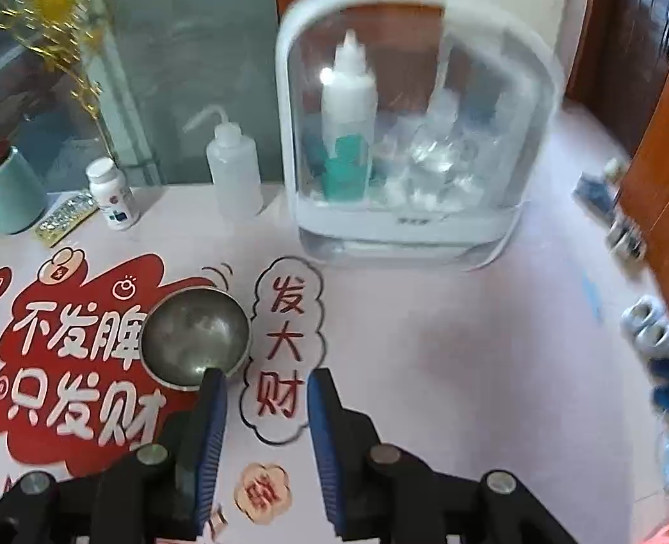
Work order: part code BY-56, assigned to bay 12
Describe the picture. A dark gripper is over a table with a printed Chinese-text covering, a metal bowl, small white bottles and a clear-fronted case holding more bottles, with shoes on the floor to the right.
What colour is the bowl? Silvery grey
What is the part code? BY-56
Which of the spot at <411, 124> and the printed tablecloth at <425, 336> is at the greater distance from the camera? The printed tablecloth
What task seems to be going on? A two-fingered gripper seems to be reaching toward a small metal bowl on a table.
